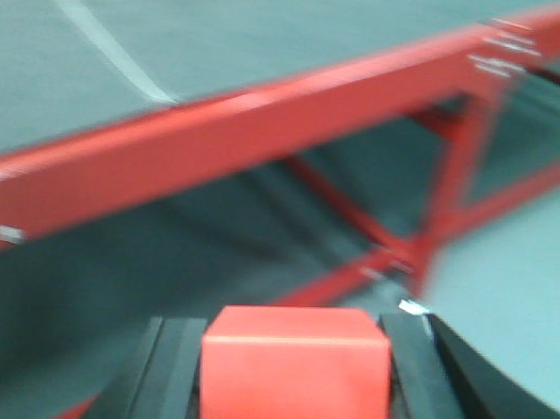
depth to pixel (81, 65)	75.0 cm
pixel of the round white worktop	no round white worktop visible
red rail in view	1
